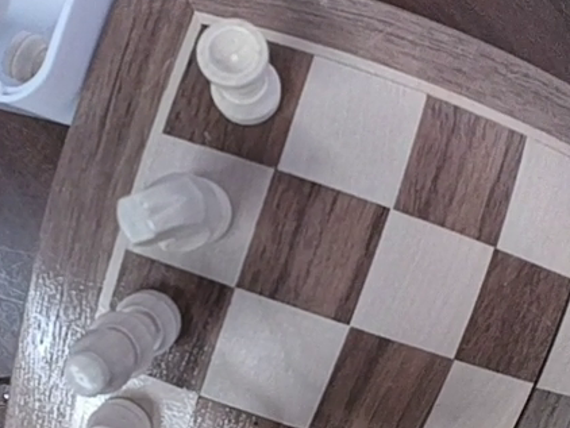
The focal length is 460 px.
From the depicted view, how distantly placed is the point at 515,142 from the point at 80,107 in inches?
4.54

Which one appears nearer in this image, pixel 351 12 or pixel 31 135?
pixel 351 12

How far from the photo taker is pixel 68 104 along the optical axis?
0.11m

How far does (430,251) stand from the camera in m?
0.11

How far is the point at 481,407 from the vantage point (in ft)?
0.36

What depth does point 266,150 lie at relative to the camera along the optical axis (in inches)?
4.36

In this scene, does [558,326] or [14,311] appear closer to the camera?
[558,326]

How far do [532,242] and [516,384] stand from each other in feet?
0.13

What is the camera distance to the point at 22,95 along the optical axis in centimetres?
9.4

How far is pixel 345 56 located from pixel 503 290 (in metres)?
0.07

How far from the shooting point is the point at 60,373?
11.2 centimetres

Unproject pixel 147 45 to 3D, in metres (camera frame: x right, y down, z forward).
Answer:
(-0.035, -0.045, 0.111)

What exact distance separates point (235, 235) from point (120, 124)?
1.63 inches

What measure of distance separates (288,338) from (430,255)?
41 mm

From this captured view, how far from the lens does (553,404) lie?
110 mm

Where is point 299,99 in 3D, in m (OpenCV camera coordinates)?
(0.004, -0.028, 0.110)

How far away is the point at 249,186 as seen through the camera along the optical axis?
0.364 feet

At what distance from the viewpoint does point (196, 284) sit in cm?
11.1

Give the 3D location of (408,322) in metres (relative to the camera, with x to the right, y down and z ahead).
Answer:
(0.031, 0.027, 0.110)

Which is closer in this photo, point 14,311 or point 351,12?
point 351,12
